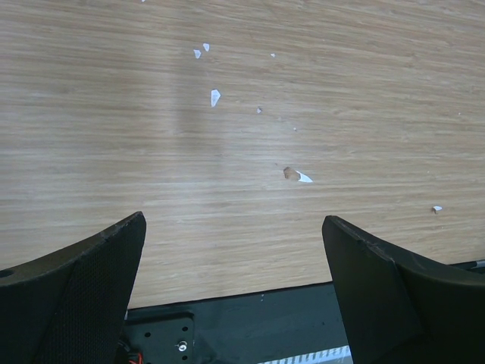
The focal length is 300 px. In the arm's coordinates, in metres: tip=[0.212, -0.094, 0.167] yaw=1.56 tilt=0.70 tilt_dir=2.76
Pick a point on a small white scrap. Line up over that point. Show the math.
Small white scrap: pixel (214, 94)
Spot straight below the gripper: (192, 166)
Error right in the picture ≈ 0.024 m
Error up in the picture ≈ 0.069 m
Picture right, in the arm's axes = (cos(yaw), sin(yaw)) = (cos(1.56), sin(1.56)) = (0.011, 1.000)
Picture up, in the arm's axes = (-sin(yaw), cos(yaw)) = (-1.000, 0.011)
Move = error right × picture right + error up × picture up = 0.024 × (0.011, 1.000) + 0.069 × (-1.000, 0.011) = (-0.069, 0.025) m
New position = tip + move = (0.212, -0.094) + (-0.069, 0.025) = (0.143, -0.069) m
Length of the move = √((-0.069)² + 0.025²) = 0.073 m
Already lined up (within 0.02 m)? 0.073 ≥ 0.02, so no
